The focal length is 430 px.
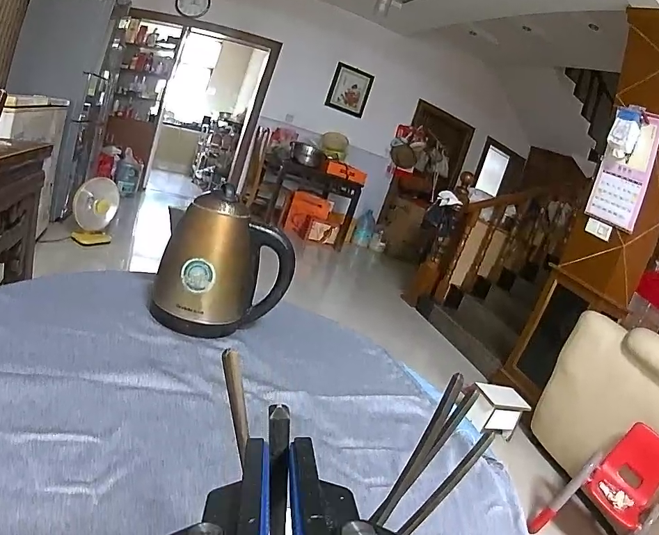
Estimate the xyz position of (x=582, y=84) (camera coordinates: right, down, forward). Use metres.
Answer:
(3.164, -2.378, 4.275)

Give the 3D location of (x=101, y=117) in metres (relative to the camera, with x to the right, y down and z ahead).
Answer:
(-1.950, -1.423, 3.266)

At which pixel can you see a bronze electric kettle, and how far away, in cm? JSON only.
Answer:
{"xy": [218, 266], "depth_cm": 62.0}

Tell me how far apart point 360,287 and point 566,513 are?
2363mm

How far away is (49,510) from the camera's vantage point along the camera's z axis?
257 mm

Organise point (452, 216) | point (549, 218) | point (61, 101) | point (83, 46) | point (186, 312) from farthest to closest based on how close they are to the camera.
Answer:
point (549, 218) > point (452, 216) > point (83, 46) > point (61, 101) > point (186, 312)

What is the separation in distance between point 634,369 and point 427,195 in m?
4.28

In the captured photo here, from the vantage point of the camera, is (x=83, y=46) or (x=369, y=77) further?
(x=369, y=77)

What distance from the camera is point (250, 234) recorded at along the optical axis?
64.9 cm

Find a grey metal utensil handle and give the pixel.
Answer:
(277,426)

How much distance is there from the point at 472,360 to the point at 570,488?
1.53 metres

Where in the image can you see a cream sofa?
(641,398)

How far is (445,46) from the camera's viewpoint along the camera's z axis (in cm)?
488.0

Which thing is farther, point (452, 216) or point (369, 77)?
point (369, 77)

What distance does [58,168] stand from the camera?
2.35 meters

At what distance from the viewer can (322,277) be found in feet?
11.08

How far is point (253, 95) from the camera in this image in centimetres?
452.2

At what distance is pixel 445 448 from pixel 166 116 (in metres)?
4.87

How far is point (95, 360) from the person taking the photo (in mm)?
478

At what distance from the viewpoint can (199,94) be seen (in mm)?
4518
